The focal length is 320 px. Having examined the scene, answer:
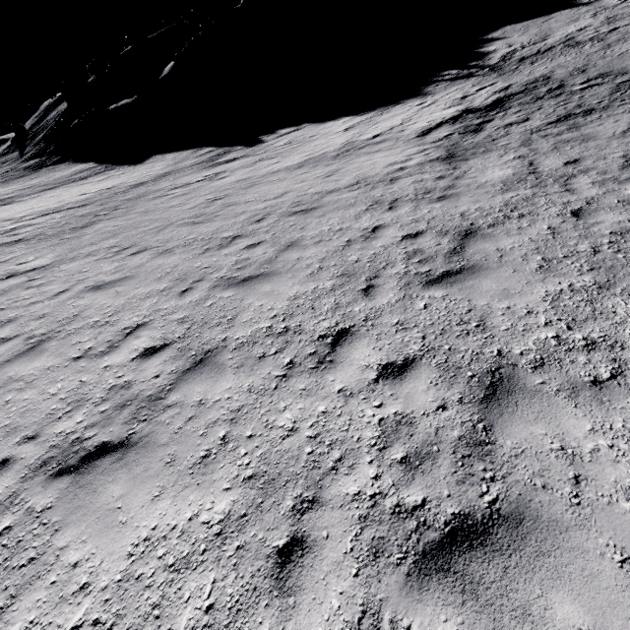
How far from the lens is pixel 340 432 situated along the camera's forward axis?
3.52 meters

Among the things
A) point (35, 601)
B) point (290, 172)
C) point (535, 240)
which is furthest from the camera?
point (290, 172)

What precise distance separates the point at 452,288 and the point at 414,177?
22.6 feet

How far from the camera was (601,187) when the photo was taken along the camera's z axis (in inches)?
285

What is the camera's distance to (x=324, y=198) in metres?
10.7

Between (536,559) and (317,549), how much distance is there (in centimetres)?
167

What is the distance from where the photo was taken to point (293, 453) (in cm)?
341

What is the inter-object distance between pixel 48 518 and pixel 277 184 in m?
13.1

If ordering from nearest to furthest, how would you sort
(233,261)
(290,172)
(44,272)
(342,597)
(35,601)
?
(342,597), (35,601), (233,261), (44,272), (290,172)

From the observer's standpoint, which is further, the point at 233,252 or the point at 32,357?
the point at 233,252

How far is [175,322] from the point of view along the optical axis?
6.12 meters

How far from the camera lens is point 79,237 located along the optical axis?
42.4ft

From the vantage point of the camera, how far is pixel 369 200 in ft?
31.9

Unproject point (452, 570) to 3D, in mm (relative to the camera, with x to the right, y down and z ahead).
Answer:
(1039, 1932, 2383)

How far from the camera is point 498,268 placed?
5535 millimetres

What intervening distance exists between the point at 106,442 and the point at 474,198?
30.5 feet

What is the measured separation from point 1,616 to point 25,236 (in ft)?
58.4

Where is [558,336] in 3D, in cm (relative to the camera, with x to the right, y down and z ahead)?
(315, 27, 407)

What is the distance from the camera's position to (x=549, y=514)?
2568mm

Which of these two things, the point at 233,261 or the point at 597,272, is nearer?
the point at 597,272

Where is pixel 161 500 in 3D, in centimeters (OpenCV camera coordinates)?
(-158, 192, 326)

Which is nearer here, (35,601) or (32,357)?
(35,601)

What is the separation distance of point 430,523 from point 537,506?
90 cm
